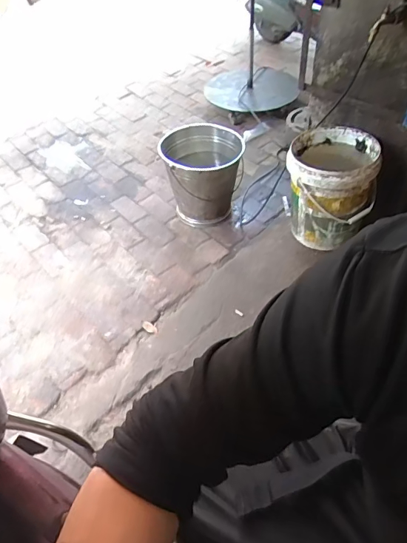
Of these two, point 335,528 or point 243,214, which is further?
point 243,214

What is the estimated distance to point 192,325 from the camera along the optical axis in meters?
1.440

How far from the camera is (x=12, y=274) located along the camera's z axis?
5.510ft

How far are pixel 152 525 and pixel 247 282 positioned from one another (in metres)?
1.246

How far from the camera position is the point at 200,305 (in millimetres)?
1488

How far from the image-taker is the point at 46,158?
89.33 inches

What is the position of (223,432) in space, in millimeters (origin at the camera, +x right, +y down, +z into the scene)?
(15, 119, 311)

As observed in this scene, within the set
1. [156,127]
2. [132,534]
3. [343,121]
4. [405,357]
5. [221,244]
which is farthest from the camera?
[156,127]

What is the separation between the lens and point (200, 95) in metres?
2.591

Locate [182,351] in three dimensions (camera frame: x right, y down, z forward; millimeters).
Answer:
(-66, 248, 1309)

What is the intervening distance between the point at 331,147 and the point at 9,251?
1.376m

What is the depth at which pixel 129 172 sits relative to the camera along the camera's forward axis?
213.9 centimetres

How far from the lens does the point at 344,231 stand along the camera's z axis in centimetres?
149.3

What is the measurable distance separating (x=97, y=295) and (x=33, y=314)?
23.5cm

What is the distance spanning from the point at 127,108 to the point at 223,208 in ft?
4.456

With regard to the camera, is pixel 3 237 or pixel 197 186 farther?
pixel 3 237

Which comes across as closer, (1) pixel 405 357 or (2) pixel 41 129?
(1) pixel 405 357

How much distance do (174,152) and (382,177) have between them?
849mm

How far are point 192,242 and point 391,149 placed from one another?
2.646ft

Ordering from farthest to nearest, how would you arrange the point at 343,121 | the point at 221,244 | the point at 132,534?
the point at 221,244, the point at 343,121, the point at 132,534

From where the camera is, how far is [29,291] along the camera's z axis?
1614mm

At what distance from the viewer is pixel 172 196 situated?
1.891 metres

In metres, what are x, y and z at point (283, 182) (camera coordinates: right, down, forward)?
(0.366, -0.410, 1.932)
